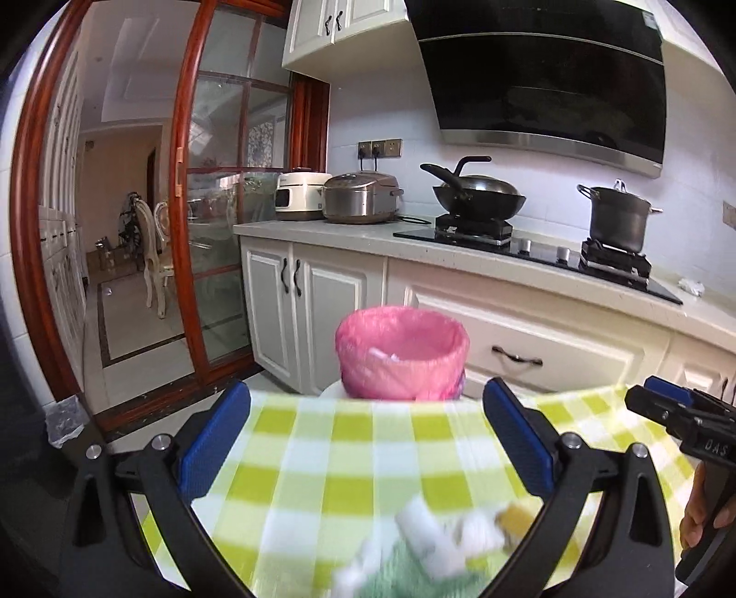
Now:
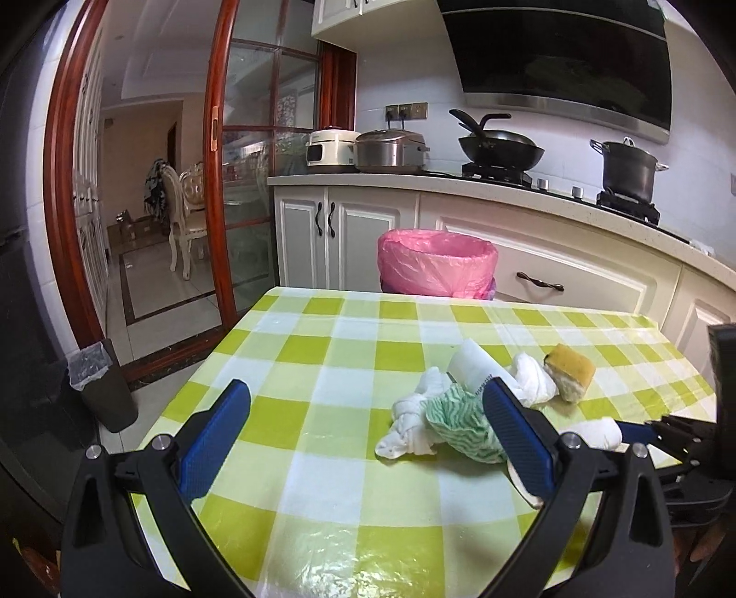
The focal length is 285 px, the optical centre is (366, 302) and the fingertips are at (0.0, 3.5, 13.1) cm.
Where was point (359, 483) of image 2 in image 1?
out of view
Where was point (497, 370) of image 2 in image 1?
[440, 538]
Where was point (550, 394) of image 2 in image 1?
[498, 546]
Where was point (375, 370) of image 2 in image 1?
[322, 514]
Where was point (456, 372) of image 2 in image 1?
[402, 528]
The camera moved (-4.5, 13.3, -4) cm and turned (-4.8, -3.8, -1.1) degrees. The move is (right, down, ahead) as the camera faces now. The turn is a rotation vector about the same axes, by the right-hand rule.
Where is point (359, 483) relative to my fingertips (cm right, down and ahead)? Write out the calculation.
Match in image 1: out of view, so can't triangulate
Depth by eye ≈ 17.8 cm
Right of the camera ≈ -0.5 cm
Down from the camera ≈ 13.2 cm
From the fingertips = (right, down, depth) − fingertips = (-0.5, 13.2, 17.8) − (0.0, 3.5, 13.1) = (-0.5, 9.7, 4.7) cm
Between the fingers? no
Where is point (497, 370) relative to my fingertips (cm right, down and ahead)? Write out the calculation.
Match in image 1: (440, 538)
Lens distortion: too large to triangulate
Depth by eye ≈ 22.9 cm
Right of the camera ≈ 11.6 cm
Down from the camera ≈ 6.0 cm
From the fingertips = (right, down, depth) − fingertips = (11.6, 6.0, 22.9) − (0.0, 3.5, 13.1) = (11.6, 2.5, 9.8) cm
Between the fingers? no
